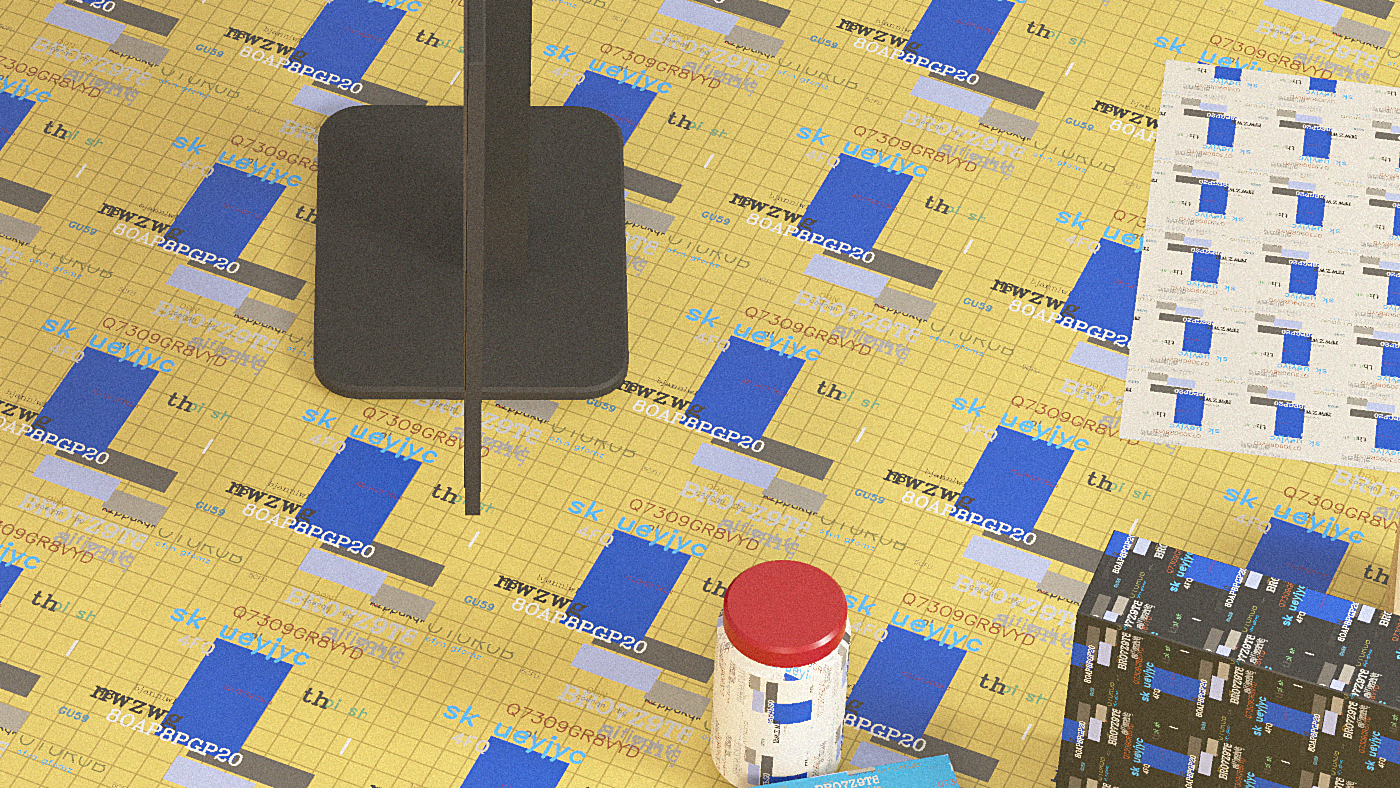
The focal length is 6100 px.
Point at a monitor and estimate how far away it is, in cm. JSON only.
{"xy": [418, 243], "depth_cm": 334.0}
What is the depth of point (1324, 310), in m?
3.342
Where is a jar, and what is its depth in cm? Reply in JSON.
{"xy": [780, 675], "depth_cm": 301.9}
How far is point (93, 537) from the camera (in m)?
3.198
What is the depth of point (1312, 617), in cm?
296.8
